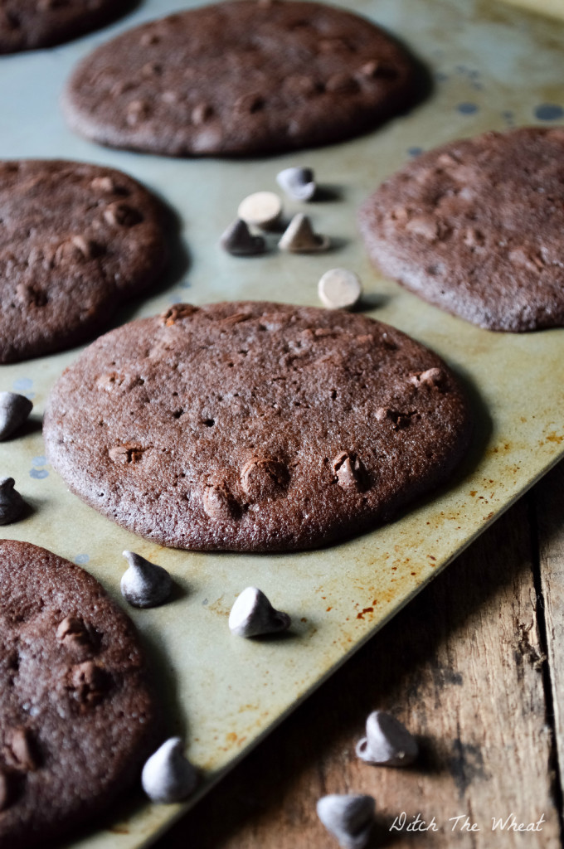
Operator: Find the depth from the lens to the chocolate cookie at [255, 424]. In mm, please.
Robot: 230 millimeters.
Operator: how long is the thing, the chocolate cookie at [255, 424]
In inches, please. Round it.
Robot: 3 inches.
